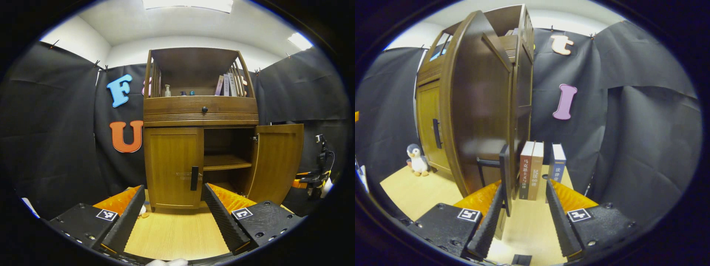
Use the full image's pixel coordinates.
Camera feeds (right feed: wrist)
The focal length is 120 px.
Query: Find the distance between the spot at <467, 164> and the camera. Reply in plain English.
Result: About 10.4 centimetres.
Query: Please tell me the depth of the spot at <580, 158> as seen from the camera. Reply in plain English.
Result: 95.8 centimetres from the camera.
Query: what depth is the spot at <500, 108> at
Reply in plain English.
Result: About 23.3 centimetres.
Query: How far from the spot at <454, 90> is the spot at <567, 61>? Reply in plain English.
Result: The distance is about 99.2 centimetres.
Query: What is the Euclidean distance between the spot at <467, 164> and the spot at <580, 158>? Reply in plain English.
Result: 100.6 centimetres or so.
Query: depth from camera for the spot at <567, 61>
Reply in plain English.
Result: That's 76.5 centimetres.
